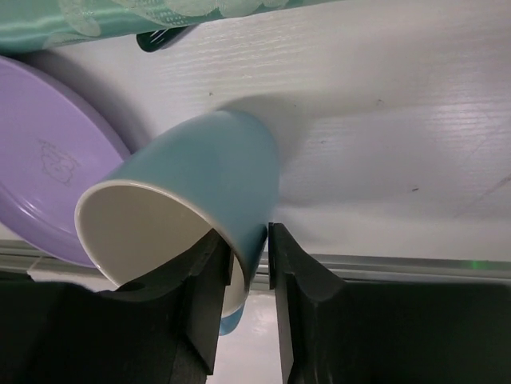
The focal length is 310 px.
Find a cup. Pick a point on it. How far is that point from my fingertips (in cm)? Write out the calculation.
Where the fingertips would meet: at (250, 230), depth ≈ 14.9 cm
Cup: at (206, 175), depth ≈ 12.1 cm
Ahead = object depth − fingertip depth = 12.1 − 14.9 = -2.8 cm
Right of the fingertips ≈ -1.6 cm
Down from the fingertips ≈ -2.4 cm
Total distance = √(ahead² + right² + down²) = √((-2.8)² + (-1.6)² + (-2.4)²) = 4.0 cm
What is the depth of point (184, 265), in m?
0.09
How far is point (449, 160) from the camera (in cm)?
17.8
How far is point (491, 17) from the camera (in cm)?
13.8
